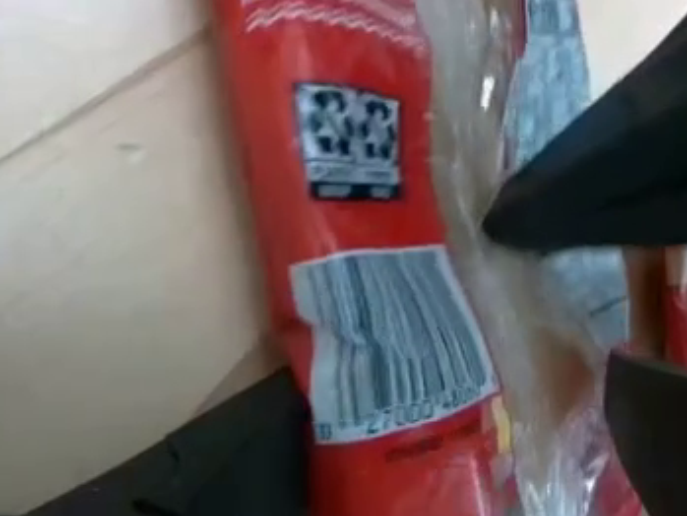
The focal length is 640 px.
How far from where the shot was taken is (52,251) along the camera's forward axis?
90 millimetres

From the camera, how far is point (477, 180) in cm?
12.8

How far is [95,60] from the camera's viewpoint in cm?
9.7

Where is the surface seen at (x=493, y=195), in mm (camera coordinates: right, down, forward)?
(31, -13, 130)

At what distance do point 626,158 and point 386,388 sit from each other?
60 mm

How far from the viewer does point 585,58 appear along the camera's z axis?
0.160 metres

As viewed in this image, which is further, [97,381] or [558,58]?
[558,58]

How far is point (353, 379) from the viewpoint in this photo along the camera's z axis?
0.098 meters

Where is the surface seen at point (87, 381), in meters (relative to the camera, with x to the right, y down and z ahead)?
(-0.035, 0.017, 0.091)

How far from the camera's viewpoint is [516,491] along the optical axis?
120 mm

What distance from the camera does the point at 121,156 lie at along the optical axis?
0.321 feet

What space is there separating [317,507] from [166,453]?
0.112ft

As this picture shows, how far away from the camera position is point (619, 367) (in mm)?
95

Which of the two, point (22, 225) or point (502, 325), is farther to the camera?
point (502, 325)

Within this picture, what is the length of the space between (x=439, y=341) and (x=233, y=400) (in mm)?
36

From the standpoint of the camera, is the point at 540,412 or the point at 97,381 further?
the point at 540,412

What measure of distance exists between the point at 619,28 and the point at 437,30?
9.4 centimetres

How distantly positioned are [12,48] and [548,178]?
0.090 m

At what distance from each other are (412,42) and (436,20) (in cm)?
1.1

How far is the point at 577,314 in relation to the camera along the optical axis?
0.471ft

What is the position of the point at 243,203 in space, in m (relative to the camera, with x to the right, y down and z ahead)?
(-0.017, -0.009, 0.110)
